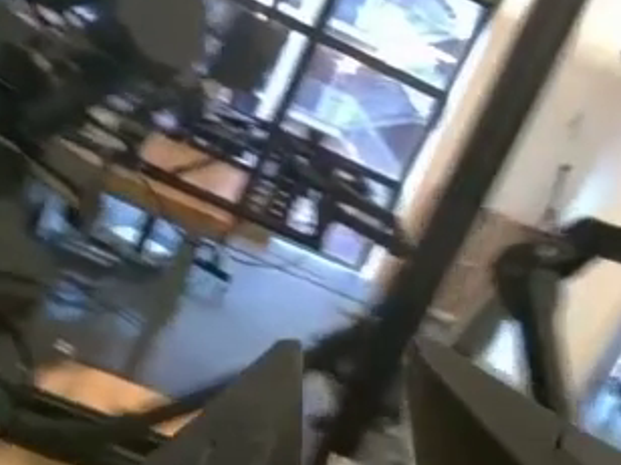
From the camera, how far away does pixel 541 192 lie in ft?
13.398

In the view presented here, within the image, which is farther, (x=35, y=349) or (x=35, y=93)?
(x=35, y=349)

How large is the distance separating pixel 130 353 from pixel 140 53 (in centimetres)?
225.0

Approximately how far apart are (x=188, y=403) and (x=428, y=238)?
26.4 centimetres

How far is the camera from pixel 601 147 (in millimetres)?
4002

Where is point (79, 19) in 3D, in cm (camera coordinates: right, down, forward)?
(-15.0, -13.8, 42.5)

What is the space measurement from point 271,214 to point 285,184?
0.104 meters

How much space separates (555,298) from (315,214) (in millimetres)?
1321

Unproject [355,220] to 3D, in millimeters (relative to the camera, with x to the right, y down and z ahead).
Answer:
(134, -34, 1948)

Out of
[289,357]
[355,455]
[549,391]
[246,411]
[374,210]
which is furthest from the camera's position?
[374,210]

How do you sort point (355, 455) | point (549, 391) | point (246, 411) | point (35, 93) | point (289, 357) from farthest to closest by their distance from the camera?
point (549, 391), point (355, 455), point (35, 93), point (289, 357), point (246, 411)

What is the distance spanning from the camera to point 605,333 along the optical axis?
383.7cm

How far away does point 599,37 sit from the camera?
395.6 centimetres

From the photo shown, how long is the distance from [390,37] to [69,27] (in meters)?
3.930

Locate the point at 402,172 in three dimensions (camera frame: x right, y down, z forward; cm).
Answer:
(59.1, -38.7, 425.1)

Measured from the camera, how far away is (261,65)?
3.296 m

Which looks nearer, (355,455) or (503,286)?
(355,455)

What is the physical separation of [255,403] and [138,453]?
602 millimetres

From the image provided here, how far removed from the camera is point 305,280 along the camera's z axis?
4.269 metres

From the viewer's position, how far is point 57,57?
409 mm

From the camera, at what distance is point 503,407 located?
3.09 inches

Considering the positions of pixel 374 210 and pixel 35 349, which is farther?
pixel 374 210

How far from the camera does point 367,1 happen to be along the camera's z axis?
411.4cm
